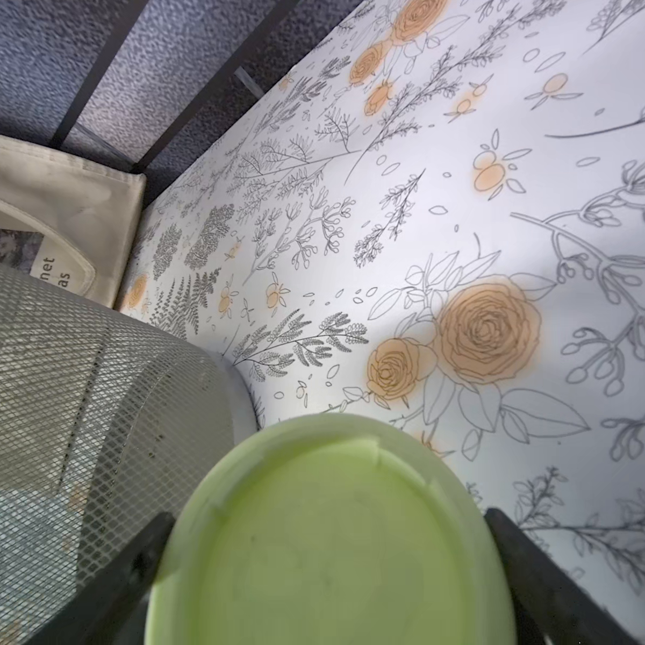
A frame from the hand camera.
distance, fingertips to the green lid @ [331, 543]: 0.6 in
